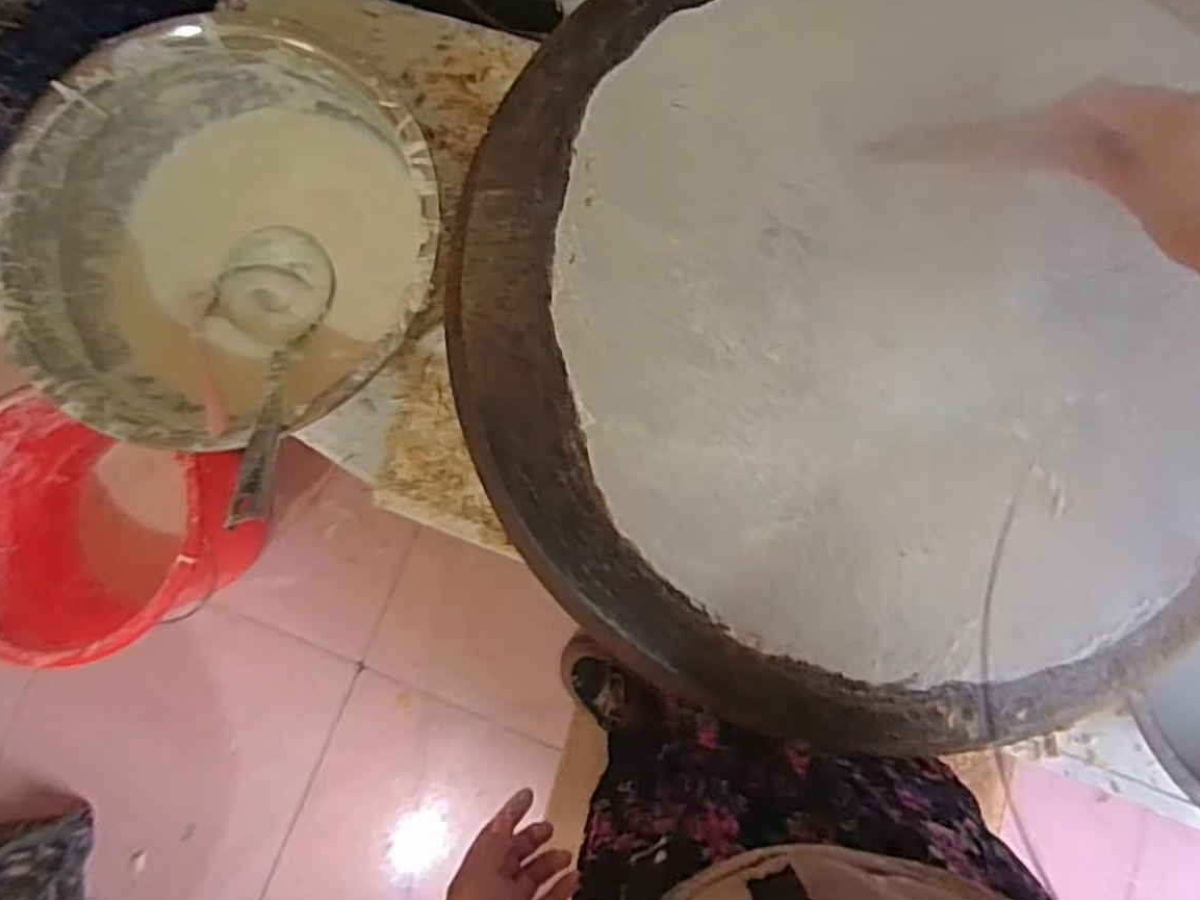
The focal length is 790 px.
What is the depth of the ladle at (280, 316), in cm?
69.3
